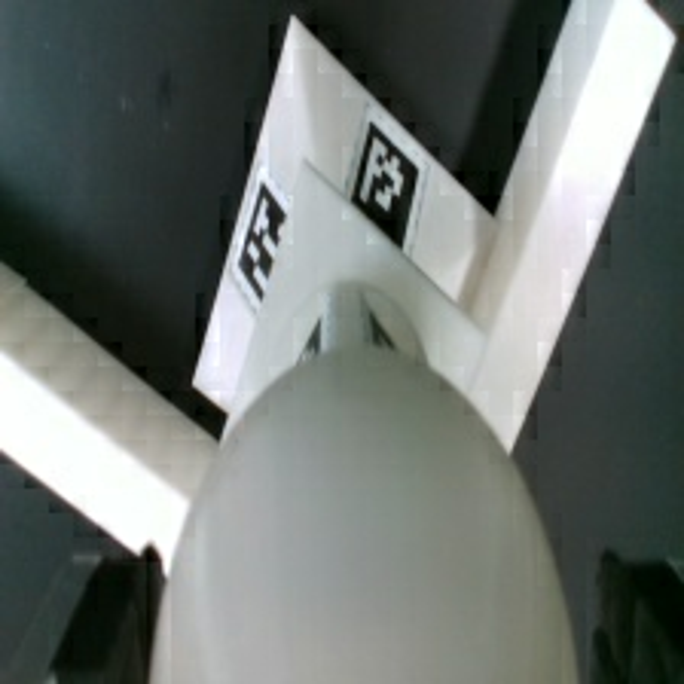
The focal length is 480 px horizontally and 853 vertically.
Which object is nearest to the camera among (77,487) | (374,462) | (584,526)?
(374,462)

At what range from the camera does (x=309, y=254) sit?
0.399ft

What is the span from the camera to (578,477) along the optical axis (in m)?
0.208

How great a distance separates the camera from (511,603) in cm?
6.4

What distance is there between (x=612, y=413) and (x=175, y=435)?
0.177 metres

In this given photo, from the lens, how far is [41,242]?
18.1 centimetres

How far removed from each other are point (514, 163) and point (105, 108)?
15.0cm

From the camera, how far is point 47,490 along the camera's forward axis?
199 millimetres

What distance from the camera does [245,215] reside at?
174 mm

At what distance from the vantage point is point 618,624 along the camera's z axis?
7.9 cm

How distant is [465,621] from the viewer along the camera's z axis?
61 millimetres

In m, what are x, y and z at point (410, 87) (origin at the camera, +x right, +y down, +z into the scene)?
(0.023, -0.051, 0.176)

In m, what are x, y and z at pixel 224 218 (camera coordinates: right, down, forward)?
(-0.046, -0.025, 0.182)

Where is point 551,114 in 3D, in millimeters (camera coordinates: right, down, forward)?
(69, -42, 164)

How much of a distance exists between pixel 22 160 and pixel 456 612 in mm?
183

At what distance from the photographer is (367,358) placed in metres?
0.075

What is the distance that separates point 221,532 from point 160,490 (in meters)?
0.112

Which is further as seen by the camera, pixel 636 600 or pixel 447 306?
pixel 447 306

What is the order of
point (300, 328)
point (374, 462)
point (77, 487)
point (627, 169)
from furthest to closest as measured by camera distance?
point (627, 169), point (77, 487), point (300, 328), point (374, 462)

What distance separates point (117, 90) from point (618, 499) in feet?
0.727

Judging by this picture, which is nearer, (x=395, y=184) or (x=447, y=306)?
(x=447, y=306)

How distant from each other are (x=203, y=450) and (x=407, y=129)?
4.10 inches

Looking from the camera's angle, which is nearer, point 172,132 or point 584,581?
point 172,132
